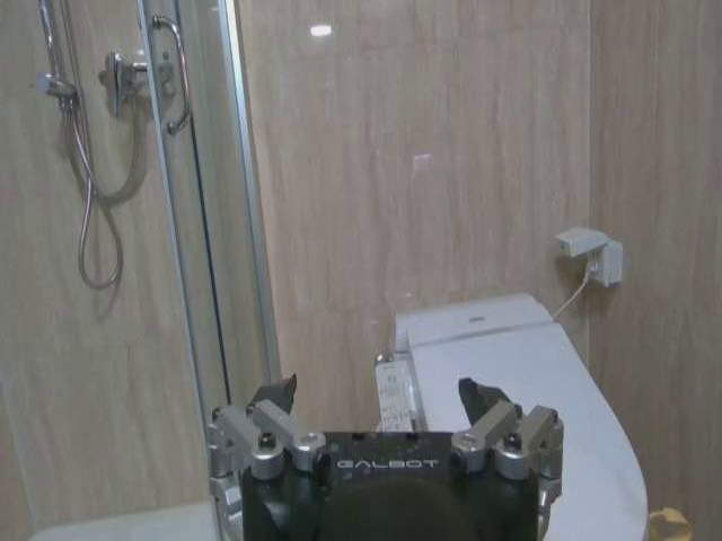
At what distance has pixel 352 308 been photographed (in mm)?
1179

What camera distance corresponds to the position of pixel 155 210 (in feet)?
3.55

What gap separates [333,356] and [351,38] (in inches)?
29.06

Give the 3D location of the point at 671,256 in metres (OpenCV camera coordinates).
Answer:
(0.766, -0.040, 0.914)

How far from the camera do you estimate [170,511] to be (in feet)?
3.83

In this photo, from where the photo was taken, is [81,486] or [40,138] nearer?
[40,138]

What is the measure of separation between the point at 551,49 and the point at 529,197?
353 millimetres

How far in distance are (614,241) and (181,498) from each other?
1.46 m

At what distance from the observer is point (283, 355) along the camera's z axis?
3.892 ft

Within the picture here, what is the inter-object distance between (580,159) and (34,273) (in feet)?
5.54

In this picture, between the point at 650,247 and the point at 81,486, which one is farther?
the point at 81,486

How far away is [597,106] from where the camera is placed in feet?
3.69

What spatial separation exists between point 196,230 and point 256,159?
15.67 inches

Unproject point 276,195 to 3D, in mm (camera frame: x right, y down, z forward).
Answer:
(-272, -186, 1112)

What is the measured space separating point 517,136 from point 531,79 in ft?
0.47

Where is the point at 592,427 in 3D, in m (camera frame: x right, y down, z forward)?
(0.439, 0.219, 0.708)

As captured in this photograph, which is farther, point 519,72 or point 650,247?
point 519,72

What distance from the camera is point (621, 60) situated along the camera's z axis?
3.359 feet

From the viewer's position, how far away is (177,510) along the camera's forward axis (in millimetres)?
1168

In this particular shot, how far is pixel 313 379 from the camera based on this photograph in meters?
1.20

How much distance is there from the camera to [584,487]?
627 mm
